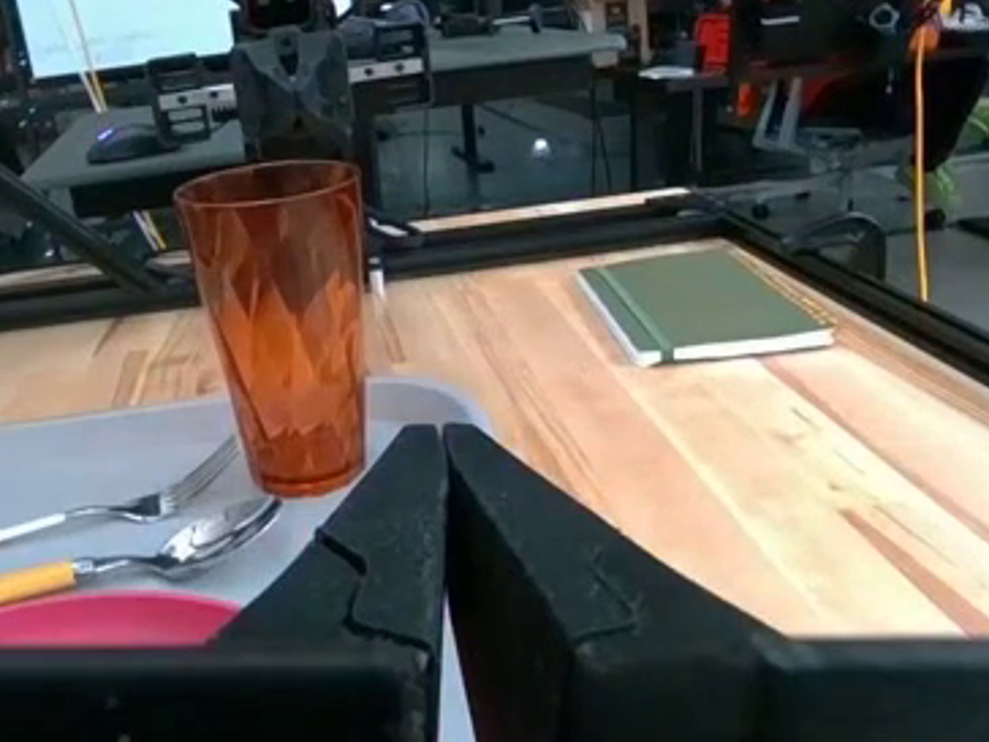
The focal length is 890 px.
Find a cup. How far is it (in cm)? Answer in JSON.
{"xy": [273, 213], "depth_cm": 38.8}
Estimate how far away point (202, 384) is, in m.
0.602
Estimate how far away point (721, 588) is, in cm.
35.8
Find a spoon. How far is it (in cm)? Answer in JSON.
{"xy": [218, 534], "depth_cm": 42.2}
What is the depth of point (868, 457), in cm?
43.6
